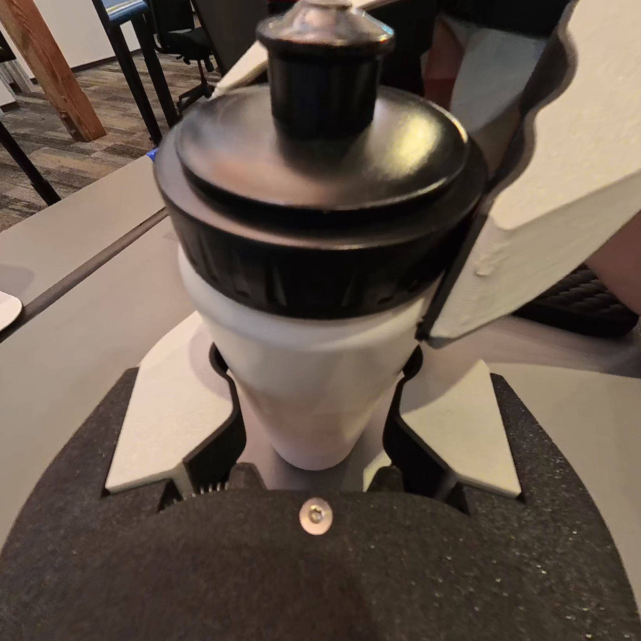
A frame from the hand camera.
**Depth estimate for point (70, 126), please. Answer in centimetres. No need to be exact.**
~219 cm

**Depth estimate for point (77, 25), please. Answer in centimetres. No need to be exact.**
~335 cm

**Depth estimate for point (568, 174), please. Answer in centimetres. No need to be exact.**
~4 cm

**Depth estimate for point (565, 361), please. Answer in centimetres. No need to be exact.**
~26 cm

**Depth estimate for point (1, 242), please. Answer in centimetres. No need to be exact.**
~36 cm

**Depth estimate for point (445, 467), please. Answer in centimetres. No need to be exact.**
~6 cm

